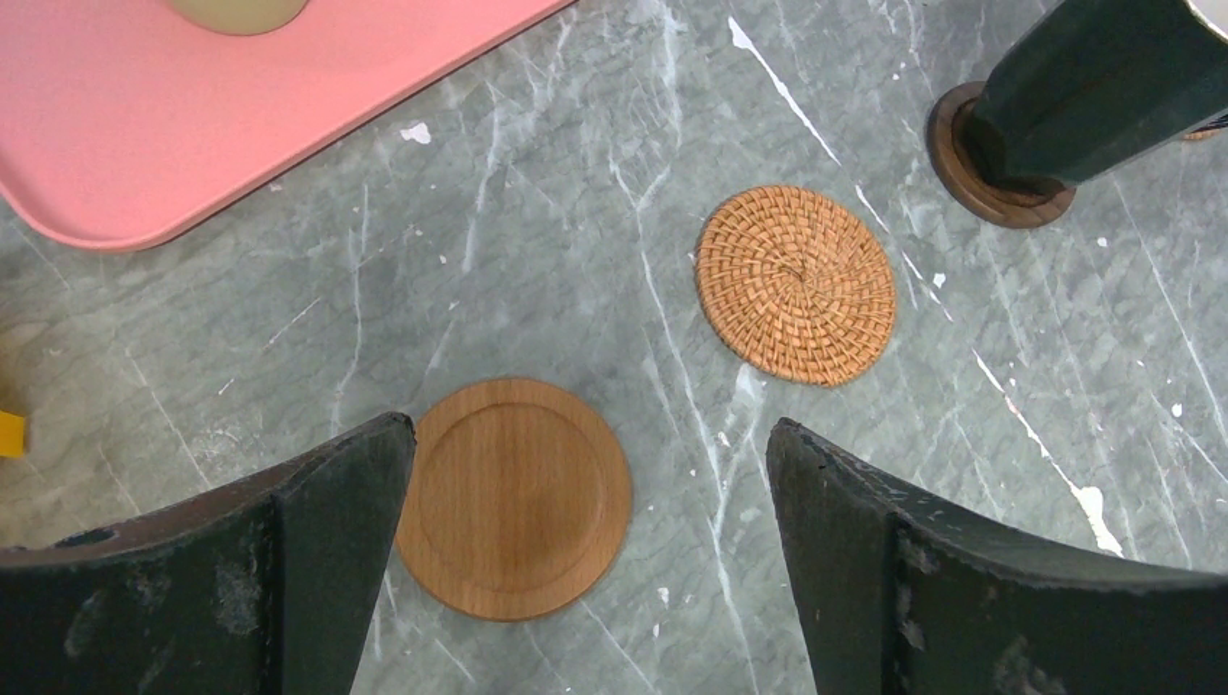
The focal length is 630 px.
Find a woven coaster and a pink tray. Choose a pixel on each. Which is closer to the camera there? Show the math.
Woven coaster: at (795, 271), depth ≈ 28.8 cm
Pink tray: at (164, 112), depth ≈ 25.5 cm
Depths: 25.5 < 28.8
Closer: pink tray
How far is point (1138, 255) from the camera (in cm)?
34.2
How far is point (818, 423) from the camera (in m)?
0.28
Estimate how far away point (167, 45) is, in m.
0.26
